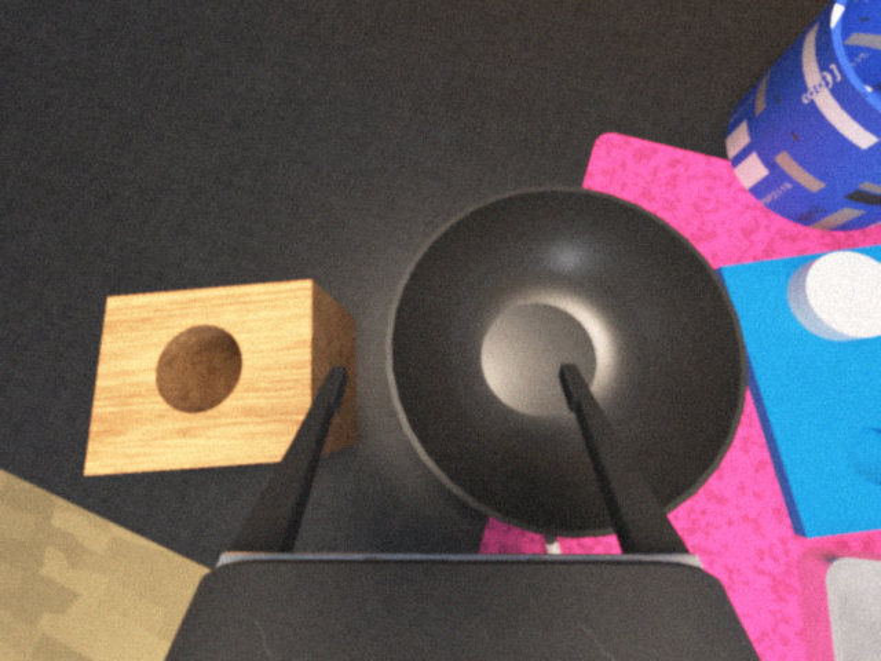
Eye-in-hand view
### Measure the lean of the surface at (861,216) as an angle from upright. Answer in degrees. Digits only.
0

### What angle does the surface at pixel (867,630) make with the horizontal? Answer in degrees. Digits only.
0

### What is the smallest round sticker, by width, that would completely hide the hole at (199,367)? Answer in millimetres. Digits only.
40

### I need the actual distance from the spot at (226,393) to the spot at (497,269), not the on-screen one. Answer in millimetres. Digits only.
176

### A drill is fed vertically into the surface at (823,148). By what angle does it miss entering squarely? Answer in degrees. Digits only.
90

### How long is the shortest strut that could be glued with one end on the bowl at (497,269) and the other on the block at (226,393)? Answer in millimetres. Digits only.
30

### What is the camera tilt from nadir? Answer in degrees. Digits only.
13

